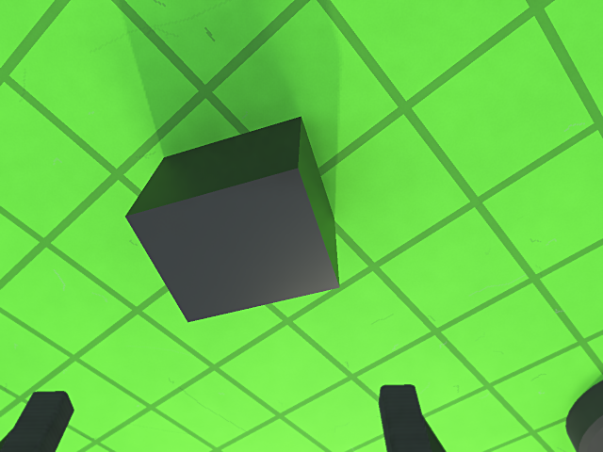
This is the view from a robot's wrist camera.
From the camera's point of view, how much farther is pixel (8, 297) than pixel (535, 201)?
It's 3.6 centimeters farther away.
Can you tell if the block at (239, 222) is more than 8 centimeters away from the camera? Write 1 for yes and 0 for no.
1
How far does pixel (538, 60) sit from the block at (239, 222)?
Just about 12.8 centimeters.
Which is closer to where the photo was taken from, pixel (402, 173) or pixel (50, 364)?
Pixel (402, 173).
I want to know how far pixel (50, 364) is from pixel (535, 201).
The distance is about 27.3 centimeters.
